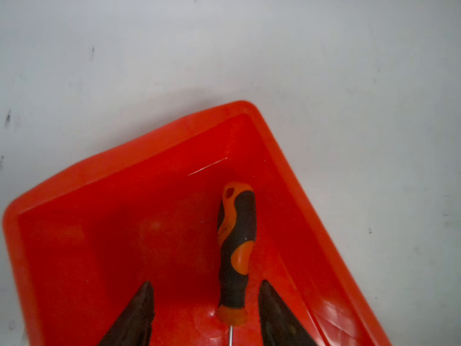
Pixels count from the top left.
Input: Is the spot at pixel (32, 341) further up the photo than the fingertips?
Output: no
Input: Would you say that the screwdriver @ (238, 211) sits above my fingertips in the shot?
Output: yes
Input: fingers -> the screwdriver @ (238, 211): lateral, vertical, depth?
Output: right 23 millimeters, then up 12 millimeters, then forward 42 millimeters
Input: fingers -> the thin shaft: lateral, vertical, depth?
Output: right 19 millimeters, then down 56 millimeters, then forward 12 millimeters
